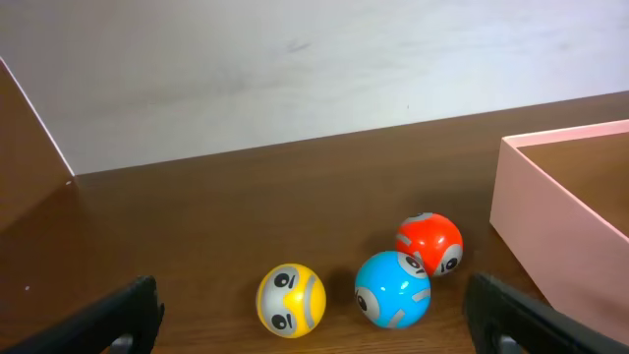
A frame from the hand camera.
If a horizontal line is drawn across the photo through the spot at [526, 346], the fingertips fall above it.
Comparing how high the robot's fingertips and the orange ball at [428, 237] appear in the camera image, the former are lower.
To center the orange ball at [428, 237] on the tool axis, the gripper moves 10 cm right and 9 cm down.
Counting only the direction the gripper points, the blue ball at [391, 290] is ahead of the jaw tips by 10 cm.
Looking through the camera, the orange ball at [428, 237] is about 27 cm away.
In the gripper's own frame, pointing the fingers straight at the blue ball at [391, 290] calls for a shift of 6 cm right and 10 cm down.
